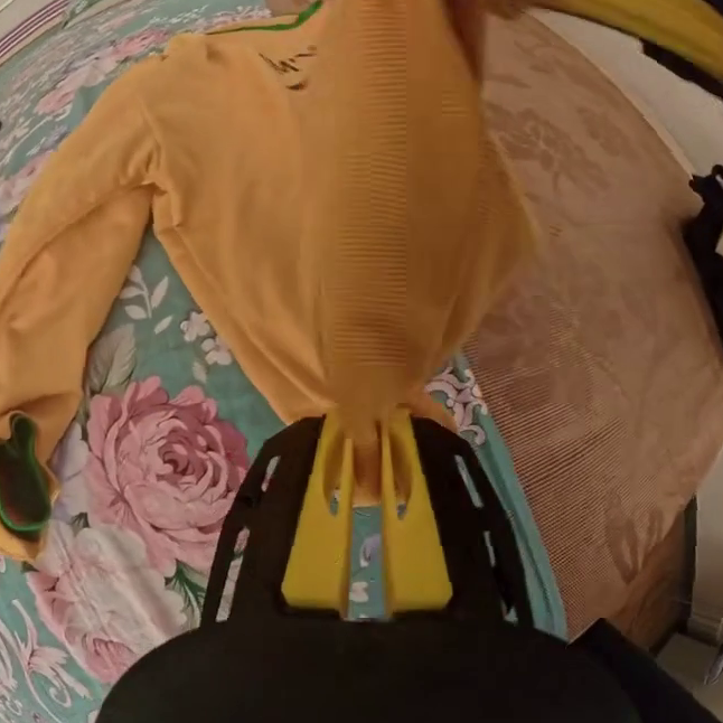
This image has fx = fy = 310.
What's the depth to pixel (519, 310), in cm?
24.9 cm.
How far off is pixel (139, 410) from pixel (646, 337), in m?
0.508 m.
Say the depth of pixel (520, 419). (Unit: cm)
22.2 cm.
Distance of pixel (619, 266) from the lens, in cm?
30.3 cm.
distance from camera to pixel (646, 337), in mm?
284 mm.
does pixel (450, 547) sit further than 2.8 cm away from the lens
Yep.
